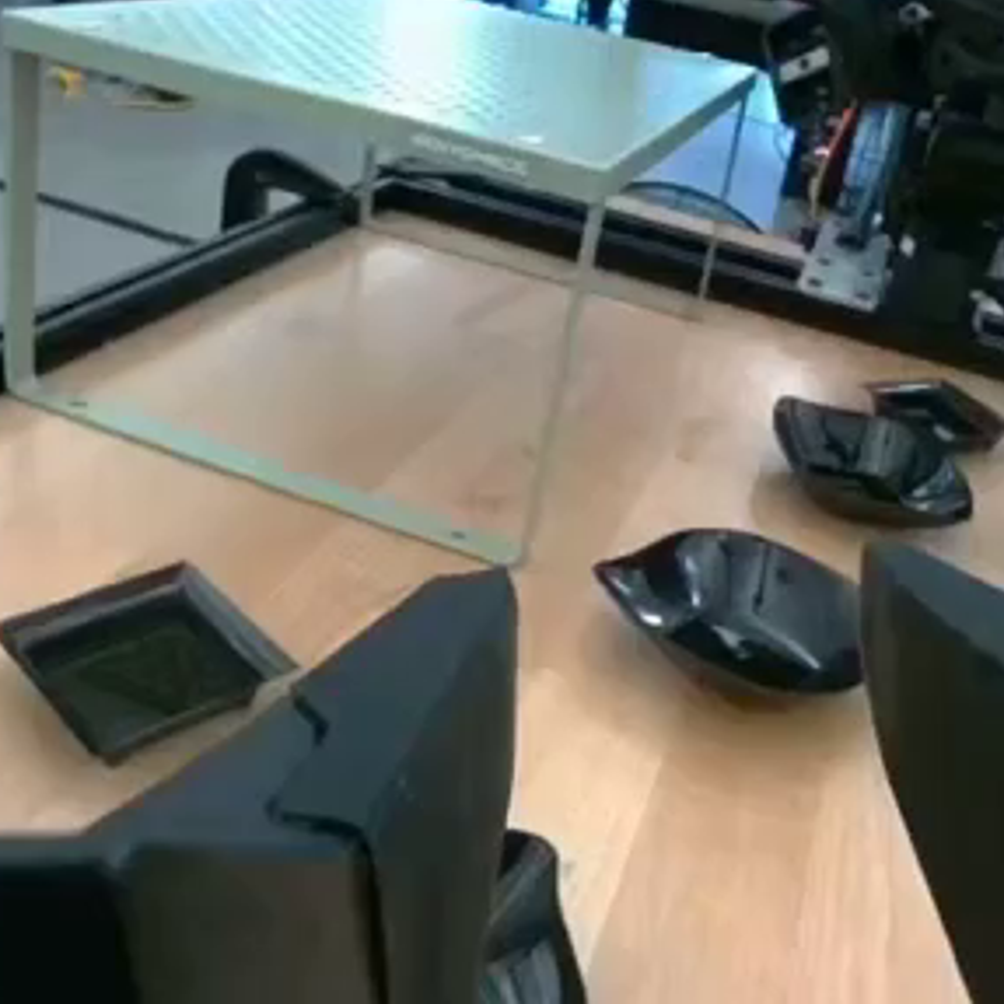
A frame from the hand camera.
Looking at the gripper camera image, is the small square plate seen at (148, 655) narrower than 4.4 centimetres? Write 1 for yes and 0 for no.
0

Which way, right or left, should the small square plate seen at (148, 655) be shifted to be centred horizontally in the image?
right

